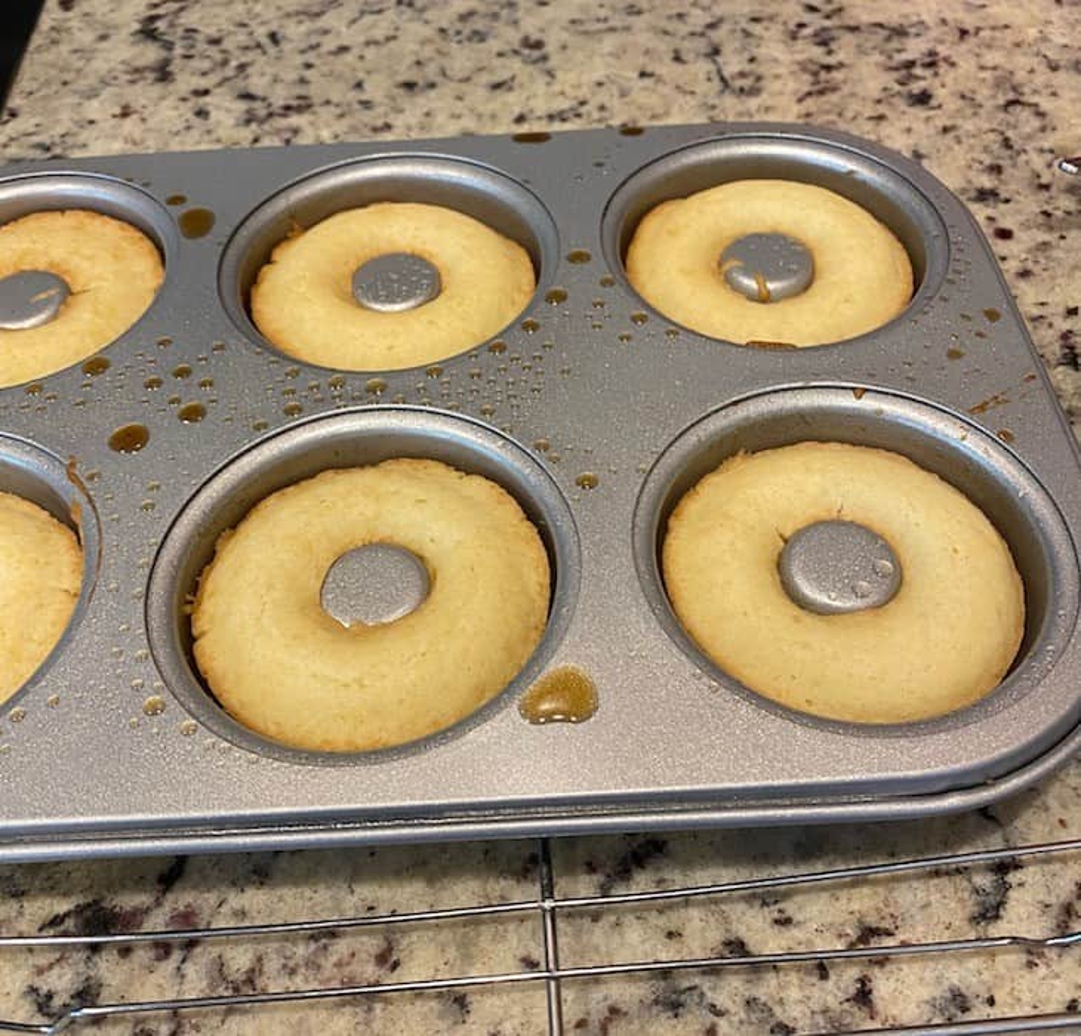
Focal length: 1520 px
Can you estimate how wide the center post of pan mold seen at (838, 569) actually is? I'd put it at 2.4 centimeters.
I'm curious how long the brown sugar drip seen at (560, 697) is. It measures roughly 1.4 centimeters.
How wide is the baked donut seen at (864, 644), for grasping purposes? Approximately 7.2 centimeters.
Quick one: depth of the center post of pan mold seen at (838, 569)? The camera is 29.8 centimeters from the center post of pan mold seen at (838, 569).
